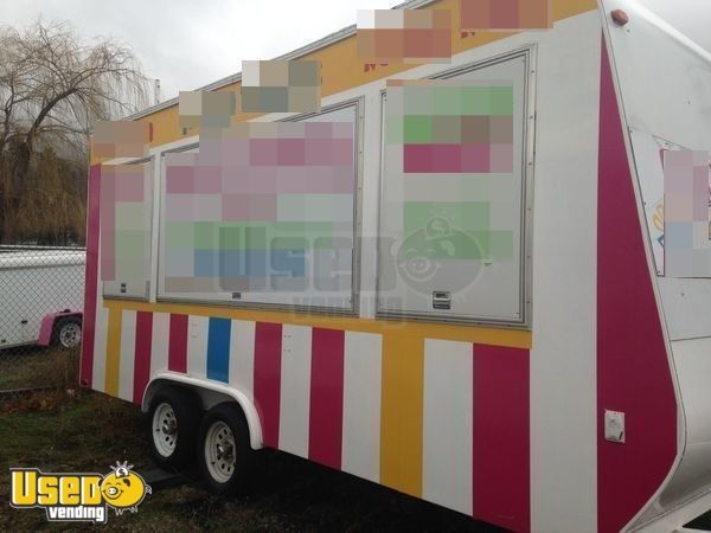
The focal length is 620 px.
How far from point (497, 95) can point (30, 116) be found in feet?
49.6

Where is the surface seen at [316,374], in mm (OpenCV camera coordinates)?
(-222, 624, 3543)

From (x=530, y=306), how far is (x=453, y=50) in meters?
1.31

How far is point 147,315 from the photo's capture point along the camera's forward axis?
16.4ft

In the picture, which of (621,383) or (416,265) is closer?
(621,383)

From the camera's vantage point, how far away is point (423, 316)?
119 inches

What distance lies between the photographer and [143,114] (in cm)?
527

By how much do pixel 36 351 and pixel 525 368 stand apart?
9.87 metres

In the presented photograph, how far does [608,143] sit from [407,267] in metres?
1.12

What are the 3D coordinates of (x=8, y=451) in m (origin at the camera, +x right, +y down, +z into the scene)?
(-2.91, 1.56, 5.17)

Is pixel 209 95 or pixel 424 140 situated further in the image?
pixel 209 95

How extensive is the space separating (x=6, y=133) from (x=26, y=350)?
696cm

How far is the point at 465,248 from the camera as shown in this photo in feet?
9.48

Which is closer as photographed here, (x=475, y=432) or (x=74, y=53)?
(x=475, y=432)

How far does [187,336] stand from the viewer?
14.9 ft

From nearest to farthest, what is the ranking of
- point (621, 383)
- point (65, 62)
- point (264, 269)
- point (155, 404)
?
point (621, 383) → point (264, 269) → point (155, 404) → point (65, 62)

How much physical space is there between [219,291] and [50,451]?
233cm

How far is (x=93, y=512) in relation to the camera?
13.1 feet

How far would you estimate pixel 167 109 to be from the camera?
4.90 metres

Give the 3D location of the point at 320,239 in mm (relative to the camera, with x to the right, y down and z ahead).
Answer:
(-204, -156, 3598)

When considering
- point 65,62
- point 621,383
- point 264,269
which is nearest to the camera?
point 621,383

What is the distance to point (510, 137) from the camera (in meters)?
2.79

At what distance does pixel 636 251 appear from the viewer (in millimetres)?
2342
